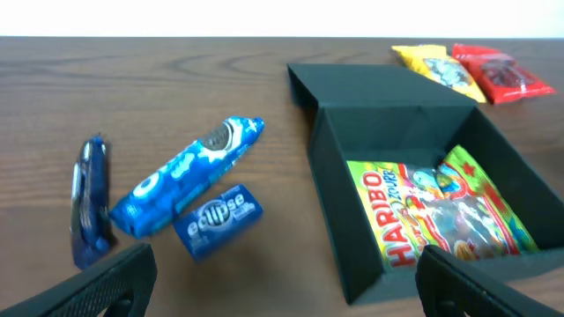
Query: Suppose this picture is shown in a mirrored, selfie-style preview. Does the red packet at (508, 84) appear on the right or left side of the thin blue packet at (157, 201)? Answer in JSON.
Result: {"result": "left"}
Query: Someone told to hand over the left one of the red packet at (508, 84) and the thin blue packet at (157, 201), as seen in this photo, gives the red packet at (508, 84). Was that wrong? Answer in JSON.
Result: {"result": "yes"}
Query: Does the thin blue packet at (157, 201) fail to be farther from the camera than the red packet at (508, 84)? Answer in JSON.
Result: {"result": "yes"}
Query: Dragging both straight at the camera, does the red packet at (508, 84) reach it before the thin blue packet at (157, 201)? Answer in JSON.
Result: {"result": "no"}
